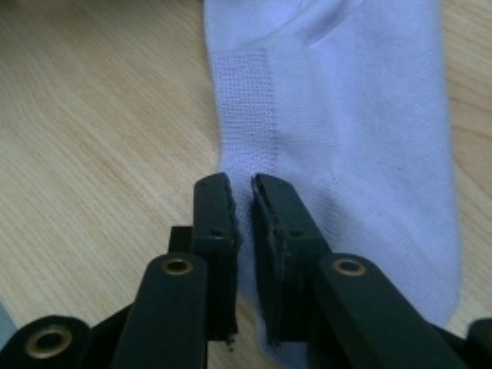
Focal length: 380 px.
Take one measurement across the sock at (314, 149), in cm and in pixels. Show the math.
Physical size ≈ 5.4 cm
Opposite edges: (222, 157), (450, 139)
Size in pixels = sqrt((450 - 222)^2 + (157 - 139)^2) = 229 px
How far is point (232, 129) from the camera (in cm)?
9.8
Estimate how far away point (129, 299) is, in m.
0.111
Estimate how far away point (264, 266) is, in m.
0.082
